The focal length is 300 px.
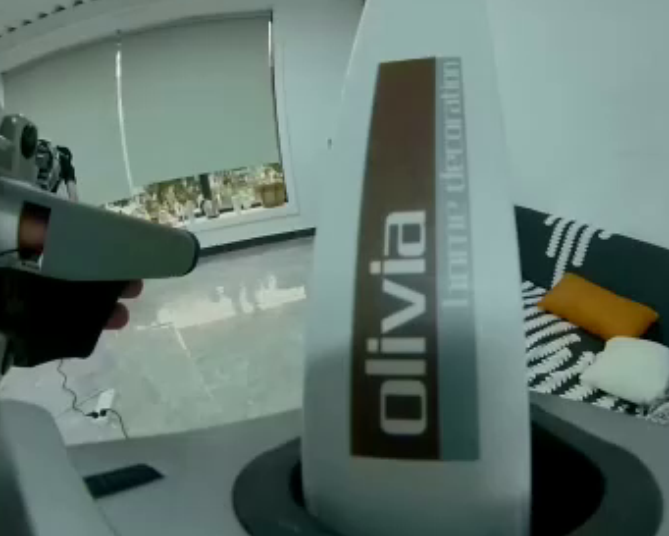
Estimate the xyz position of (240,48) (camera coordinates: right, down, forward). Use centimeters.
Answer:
(-121.0, -233.4, 295.2)

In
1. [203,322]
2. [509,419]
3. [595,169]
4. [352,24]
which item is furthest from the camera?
[352,24]

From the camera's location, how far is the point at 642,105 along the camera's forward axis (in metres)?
0.488

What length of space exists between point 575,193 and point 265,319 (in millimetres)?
1911

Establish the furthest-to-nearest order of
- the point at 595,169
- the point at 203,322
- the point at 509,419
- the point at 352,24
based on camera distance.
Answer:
the point at 352,24
the point at 203,322
the point at 595,169
the point at 509,419

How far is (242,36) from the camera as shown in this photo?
2.912 m

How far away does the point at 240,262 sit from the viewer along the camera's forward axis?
319.8 cm

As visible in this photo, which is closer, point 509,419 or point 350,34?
point 509,419

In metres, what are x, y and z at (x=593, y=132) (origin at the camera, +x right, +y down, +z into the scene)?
(0.867, -0.483, 0.698)

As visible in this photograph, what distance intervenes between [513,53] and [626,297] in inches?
46.69

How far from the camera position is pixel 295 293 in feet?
7.569

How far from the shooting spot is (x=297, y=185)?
339.9cm

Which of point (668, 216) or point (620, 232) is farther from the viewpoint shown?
point (620, 232)

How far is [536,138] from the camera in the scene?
0.981 m

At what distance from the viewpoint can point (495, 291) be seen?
0.064 metres

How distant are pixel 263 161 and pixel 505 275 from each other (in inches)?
141.12

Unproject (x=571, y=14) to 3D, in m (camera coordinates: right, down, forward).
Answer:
(0.782, -0.958, 0.622)

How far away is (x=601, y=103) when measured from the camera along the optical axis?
63.2 cm

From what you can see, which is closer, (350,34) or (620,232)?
(620,232)

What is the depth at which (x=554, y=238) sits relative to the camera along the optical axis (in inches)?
36.61

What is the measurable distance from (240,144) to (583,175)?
10.923 ft

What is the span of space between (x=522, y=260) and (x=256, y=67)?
3.373 meters

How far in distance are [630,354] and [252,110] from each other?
145.88 inches
